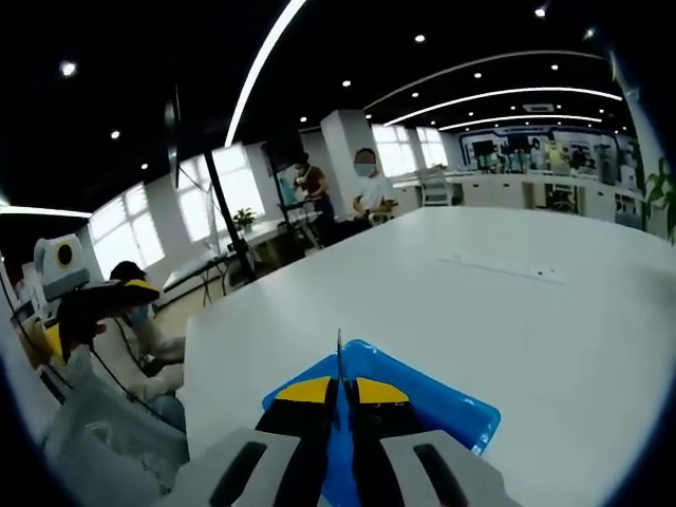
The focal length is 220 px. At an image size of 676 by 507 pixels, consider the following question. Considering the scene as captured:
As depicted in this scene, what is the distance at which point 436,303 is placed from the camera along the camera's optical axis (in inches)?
13.09

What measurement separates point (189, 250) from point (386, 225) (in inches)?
165.43

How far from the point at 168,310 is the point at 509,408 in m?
4.640

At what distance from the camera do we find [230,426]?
0.199 meters

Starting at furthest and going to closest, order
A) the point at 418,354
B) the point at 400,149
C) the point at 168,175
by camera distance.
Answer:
the point at 400,149, the point at 168,175, the point at 418,354

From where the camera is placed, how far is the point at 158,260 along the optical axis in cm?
331.6

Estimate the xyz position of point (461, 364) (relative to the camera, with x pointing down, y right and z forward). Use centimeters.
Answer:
(10.6, 13.6, 21.1)

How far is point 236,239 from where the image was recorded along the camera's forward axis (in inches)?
31.99

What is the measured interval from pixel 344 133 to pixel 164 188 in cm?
366.9

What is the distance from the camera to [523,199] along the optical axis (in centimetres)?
169.3

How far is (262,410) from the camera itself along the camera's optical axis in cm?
22.1

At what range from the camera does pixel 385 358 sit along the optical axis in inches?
7.59

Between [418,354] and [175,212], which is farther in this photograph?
[175,212]

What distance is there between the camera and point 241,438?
47mm

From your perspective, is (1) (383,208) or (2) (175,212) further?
(2) (175,212)

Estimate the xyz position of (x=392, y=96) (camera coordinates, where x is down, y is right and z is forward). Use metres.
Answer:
(-3.467, 1.010, 3.330)

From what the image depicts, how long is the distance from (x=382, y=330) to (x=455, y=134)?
7965mm
